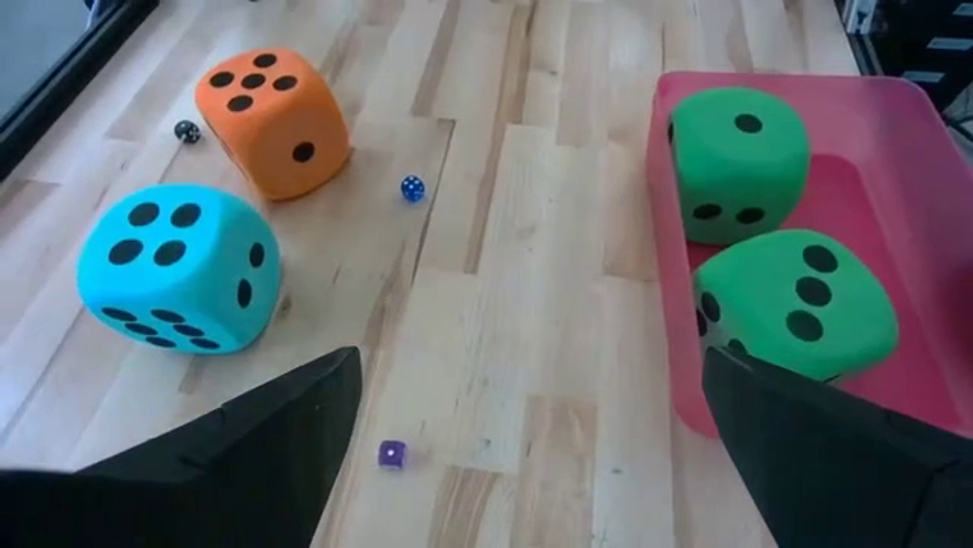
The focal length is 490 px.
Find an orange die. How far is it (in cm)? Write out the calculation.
Position in the image: (265, 99)
Endpoints: (229, 152), (326, 87)
Apparent size = √((326 − 229)² + (152 − 87)²) = 117 px
True size ≈ 8.0 cm
Depth = focal length × true size / apparent size = 490 × 8.0 / 117 = 33.5 cm
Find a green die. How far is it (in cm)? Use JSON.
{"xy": [792, 299], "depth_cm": 24.2}
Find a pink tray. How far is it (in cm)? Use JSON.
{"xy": [887, 200], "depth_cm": 36.3}
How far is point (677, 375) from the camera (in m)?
0.294
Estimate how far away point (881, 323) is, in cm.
23.5
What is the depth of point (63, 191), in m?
0.396
